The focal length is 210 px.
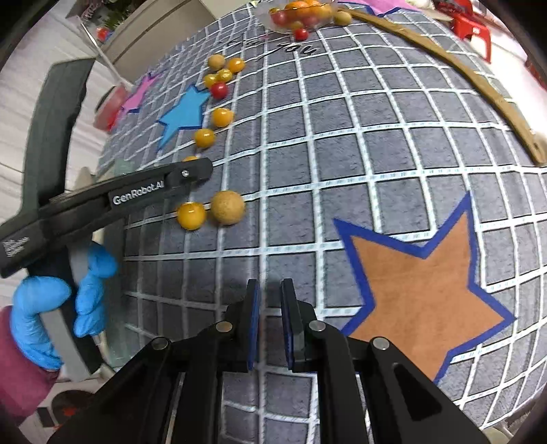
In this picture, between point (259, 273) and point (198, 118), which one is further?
point (198, 118)

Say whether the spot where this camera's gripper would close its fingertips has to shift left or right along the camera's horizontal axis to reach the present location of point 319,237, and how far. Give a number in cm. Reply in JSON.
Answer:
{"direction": "right", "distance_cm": 3.2}

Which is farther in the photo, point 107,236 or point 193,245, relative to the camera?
point 107,236

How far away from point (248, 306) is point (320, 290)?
5.4 centimetres

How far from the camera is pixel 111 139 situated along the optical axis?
0.373m

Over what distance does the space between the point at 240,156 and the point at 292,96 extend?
7.8cm

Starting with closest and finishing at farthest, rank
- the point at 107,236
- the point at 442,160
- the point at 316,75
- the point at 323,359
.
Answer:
the point at 323,359, the point at 442,160, the point at 316,75, the point at 107,236

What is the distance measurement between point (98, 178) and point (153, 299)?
25.5cm

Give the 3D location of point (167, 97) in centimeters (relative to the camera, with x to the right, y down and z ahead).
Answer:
(-17.9, -24.1, 28.5)

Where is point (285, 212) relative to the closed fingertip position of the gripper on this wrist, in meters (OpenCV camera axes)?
(0.011, -0.051, 0.019)

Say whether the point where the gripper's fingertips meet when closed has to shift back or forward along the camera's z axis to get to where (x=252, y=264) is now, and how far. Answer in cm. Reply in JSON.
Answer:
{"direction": "forward", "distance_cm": 2.1}

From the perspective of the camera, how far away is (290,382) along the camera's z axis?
0.389 ft

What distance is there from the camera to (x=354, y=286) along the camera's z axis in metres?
0.119

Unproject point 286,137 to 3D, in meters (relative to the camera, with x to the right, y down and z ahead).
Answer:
(0.015, -0.079, 0.162)

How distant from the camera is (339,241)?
0.129m

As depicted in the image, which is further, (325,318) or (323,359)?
(325,318)

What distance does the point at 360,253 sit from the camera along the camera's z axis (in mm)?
122

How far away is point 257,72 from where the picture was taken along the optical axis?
0.654ft

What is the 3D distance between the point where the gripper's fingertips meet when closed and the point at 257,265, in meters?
0.025

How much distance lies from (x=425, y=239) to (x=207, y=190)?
0.178m

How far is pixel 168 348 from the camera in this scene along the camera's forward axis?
6.5 cm

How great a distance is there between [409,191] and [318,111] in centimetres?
10.0

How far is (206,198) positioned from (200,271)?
64mm

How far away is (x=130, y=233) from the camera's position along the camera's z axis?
0.754 feet

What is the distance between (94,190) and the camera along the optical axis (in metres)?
0.068

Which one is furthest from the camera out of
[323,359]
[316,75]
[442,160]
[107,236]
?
[107,236]

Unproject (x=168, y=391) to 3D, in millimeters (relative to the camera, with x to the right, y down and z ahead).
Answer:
(-36, 56, 52)
